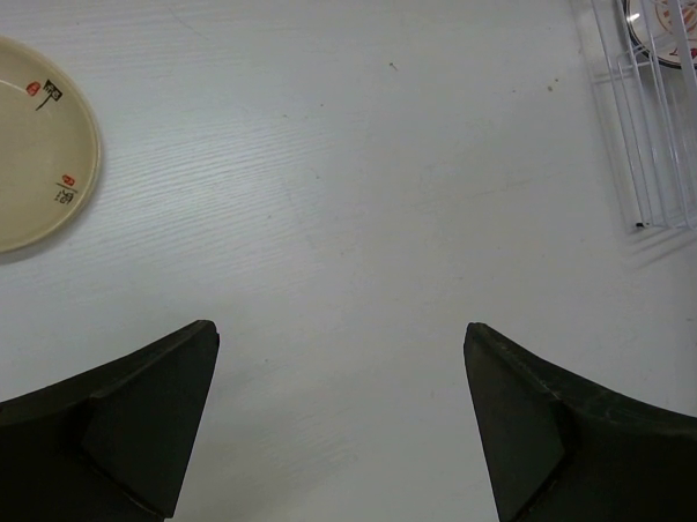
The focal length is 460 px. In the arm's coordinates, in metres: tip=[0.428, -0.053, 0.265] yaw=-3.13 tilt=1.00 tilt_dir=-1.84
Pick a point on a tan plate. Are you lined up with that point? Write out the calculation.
Tan plate: pixel (34, 143)
Spot straight below the gripper: (229, 317)
Error right in the image ~ -0.143 m
Error up in the image ~ 0.128 m
Image right, in the arm's axes = (cos(yaw), sin(yaw)) = (cos(-3.13), sin(-3.13)) = (-1.000, -0.012)
Image up, in the arm's axes = (-sin(yaw), cos(yaw)) = (0.012, -1.000)
Move = error right * image right + error up * image up = -0.143 * (-1.000, -0.012) + 0.128 * (0.012, -1.000) = (0.145, -0.126) m
New position = tip + move = (0.428, -0.053) + (0.145, -0.126) = (0.573, -0.179) m
Length of the move = sqrt(0.145**2 + (-0.126)**2) = 0.192 m
Lined up (within 0.02 m)? 0.192 >= 0.02, so no
